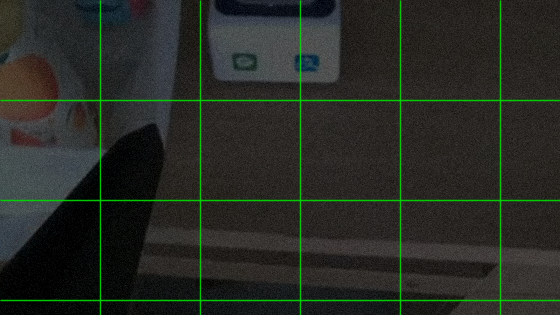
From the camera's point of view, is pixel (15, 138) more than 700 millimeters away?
No
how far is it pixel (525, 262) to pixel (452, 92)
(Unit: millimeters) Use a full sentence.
The distance separating pixel (525, 262) and pixel (452, 92) is roughly 151 millimeters.
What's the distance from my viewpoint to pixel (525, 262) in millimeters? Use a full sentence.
Pixel (525, 262) is at a depth of 355 millimeters.
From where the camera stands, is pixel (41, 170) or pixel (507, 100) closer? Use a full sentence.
Of pixel (41, 170) and pixel (507, 100), the one in front from the camera's view is pixel (41, 170).
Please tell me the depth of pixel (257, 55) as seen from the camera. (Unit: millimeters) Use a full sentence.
Relative to the camera, pixel (257, 55) sits at a depth of 387 millimeters.
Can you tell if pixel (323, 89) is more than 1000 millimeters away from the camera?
No
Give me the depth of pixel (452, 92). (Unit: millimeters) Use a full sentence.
Measured from the camera, pixel (452, 92) is 431 millimeters away.
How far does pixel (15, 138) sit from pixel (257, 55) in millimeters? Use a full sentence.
The distance of pixel (257, 55) from pixel (15, 138) is about 166 millimeters.
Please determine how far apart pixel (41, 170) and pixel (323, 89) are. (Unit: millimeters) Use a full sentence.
The 3D distance between pixel (41, 170) and pixel (323, 89) comes to 219 millimeters.
